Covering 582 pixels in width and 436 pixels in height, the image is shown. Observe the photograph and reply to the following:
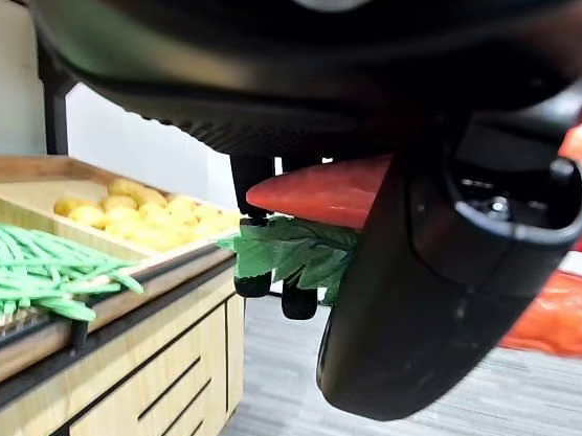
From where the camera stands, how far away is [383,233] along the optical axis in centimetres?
6.2

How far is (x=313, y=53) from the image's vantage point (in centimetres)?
4.9

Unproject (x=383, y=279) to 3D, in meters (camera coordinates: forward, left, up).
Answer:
(0.062, -0.019, -0.012)

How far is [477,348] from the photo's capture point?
0.202 feet

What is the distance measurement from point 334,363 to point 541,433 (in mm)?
1362

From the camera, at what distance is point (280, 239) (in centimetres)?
11.9

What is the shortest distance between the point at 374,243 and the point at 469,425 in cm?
127.3

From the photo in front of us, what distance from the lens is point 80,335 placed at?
1.235 feet

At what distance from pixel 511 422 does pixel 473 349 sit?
52.63 inches

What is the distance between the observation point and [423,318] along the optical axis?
0.200ft

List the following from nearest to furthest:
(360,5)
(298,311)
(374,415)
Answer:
(360,5) < (374,415) < (298,311)

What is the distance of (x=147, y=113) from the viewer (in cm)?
6.6

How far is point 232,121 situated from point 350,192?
0.128 ft

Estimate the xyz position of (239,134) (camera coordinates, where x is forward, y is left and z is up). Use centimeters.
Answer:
(7.1, 1.1, 1.8)

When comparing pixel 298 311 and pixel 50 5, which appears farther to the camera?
pixel 298 311

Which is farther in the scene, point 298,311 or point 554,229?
point 298,311

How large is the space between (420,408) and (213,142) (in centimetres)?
8.2

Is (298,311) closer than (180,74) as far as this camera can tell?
No

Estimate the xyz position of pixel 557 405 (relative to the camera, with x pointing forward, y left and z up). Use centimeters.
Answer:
(105.2, -99.5, -70.0)

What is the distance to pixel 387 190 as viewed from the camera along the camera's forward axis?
0.203ft

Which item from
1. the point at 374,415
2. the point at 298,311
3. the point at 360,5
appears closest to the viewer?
the point at 360,5

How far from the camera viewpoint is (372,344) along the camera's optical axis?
0.226 ft
